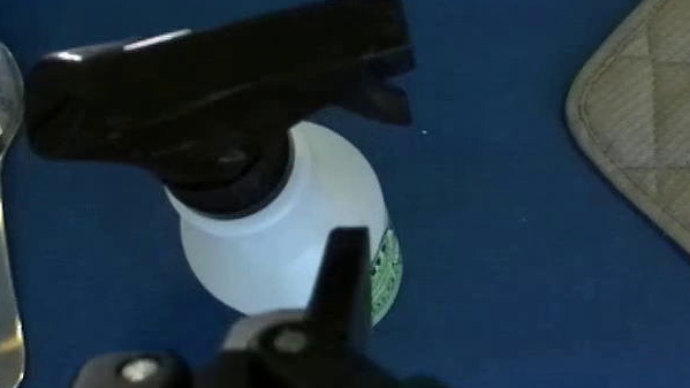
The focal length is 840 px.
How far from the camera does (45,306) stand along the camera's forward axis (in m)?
0.43

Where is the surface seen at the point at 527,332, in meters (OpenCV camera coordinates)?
(0.085, 0.064, 0.389)

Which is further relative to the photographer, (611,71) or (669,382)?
(611,71)

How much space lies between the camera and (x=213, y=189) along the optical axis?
203 mm

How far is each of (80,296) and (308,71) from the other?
29.8 cm

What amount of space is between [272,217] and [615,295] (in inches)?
8.65

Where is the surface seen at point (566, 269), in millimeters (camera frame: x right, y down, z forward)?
(105, 36, 393)

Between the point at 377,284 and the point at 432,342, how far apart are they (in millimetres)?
70

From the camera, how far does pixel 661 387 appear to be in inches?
14.71

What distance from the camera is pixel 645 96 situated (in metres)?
0.40

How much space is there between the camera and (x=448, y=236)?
0.41m

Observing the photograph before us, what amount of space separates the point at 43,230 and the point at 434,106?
0.20 m

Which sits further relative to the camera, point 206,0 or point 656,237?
point 206,0

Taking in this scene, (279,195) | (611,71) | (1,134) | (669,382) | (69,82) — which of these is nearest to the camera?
(69,82)

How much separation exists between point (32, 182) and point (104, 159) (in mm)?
286

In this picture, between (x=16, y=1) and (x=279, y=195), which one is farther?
(x=16, y=1)

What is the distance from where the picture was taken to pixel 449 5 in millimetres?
428

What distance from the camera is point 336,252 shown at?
5.68 inches

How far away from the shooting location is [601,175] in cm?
39.9

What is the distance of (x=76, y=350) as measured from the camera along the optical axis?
0.42m

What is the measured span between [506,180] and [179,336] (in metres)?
0.17

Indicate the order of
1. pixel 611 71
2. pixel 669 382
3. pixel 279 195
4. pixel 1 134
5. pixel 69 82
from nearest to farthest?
pixel 69 82
pixel 279 195
pixel 669 382
pixel 611 71
pixel 1 134

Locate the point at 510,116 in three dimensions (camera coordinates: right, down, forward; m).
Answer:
(0.083, -0.038, 0.413)
